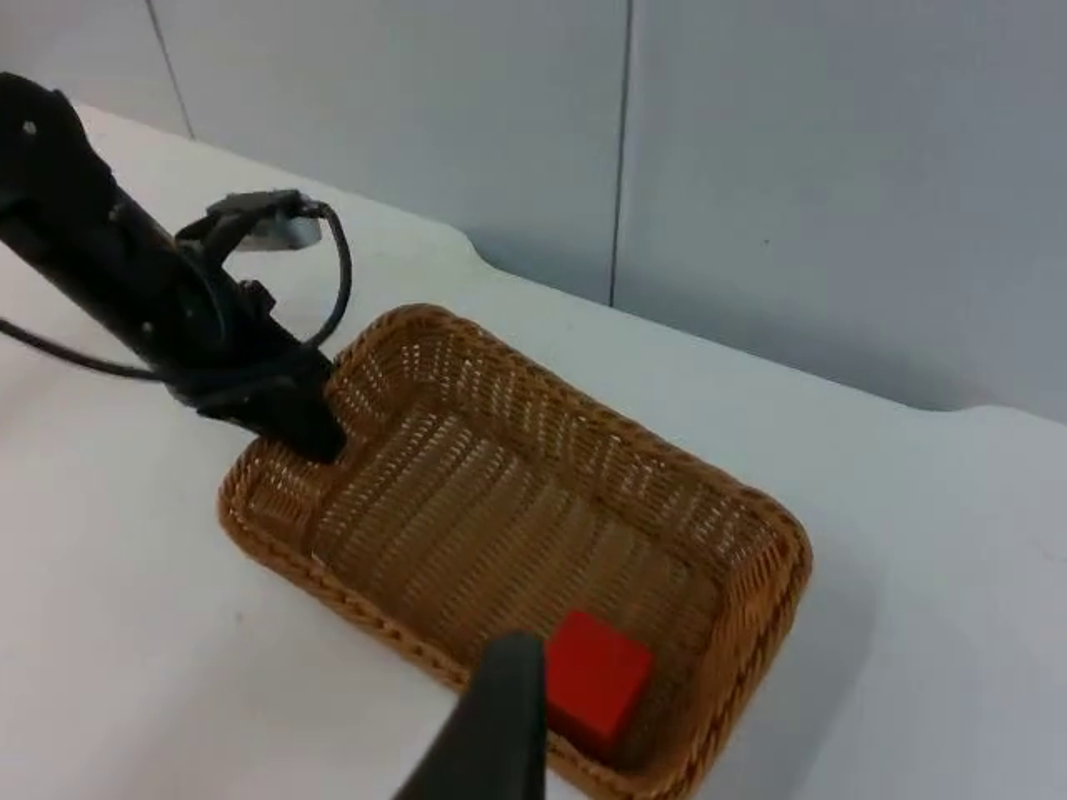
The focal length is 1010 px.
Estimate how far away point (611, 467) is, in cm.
63.3
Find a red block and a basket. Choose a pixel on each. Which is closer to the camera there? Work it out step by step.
Red block: pixel (597, 670), depth ≈ 51.4 cm
Basket: pixel (490, 504), depth ≈ 64.8 cm
Depths: 51.4 < 64.8
Answer: red block
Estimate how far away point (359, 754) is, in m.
0.559
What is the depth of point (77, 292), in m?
0.478
